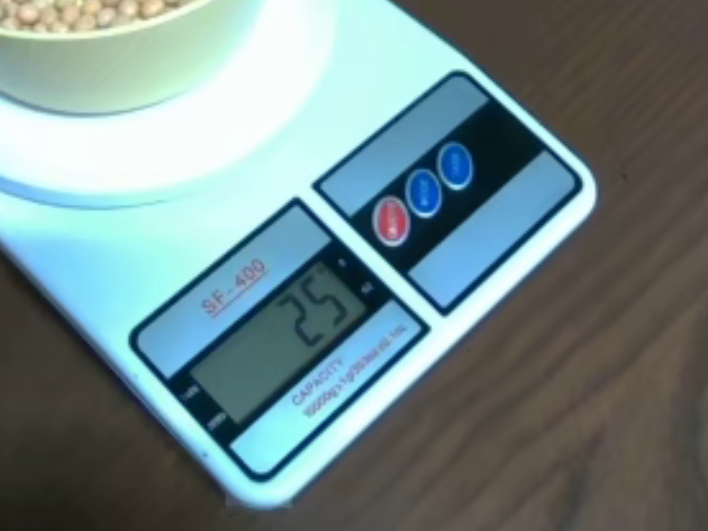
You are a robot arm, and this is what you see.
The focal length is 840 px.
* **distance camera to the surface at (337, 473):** 23.3 centimetres
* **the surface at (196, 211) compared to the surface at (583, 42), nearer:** the surface at (196, 211)
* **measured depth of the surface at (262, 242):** 24.3 centimetres
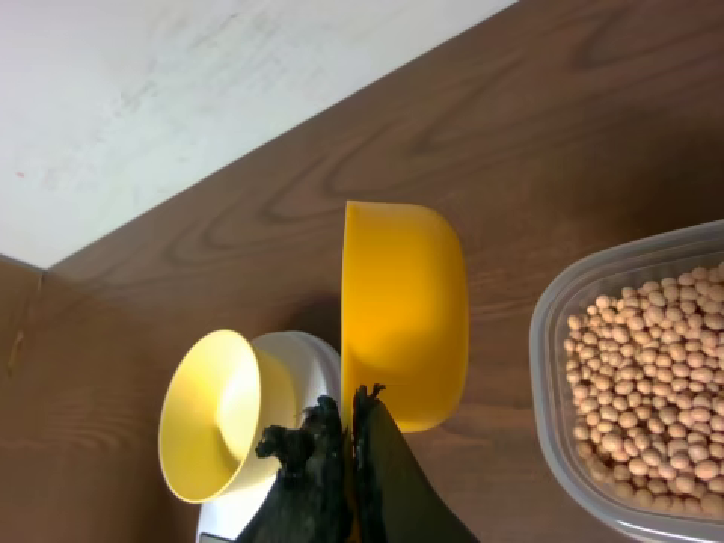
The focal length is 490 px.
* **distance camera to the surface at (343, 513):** 6.3 centimetres
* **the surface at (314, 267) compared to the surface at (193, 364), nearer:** the surface at (193, 364)
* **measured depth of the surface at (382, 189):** 43.3 centimetres
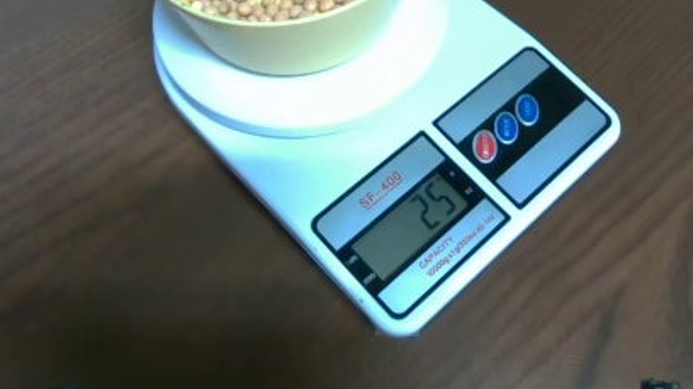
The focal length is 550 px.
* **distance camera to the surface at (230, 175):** 26.8 centimetres
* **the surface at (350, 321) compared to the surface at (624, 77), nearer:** the surface at (350, 321)
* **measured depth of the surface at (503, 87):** 25.9 centimetres
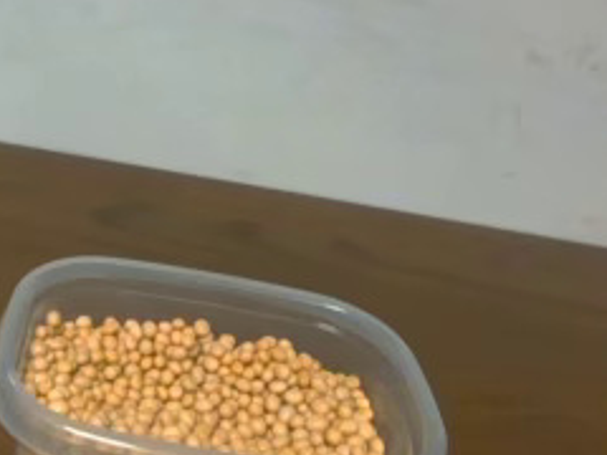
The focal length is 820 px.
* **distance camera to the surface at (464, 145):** 65.6 centimetres
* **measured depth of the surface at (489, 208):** 68.6 centimetres
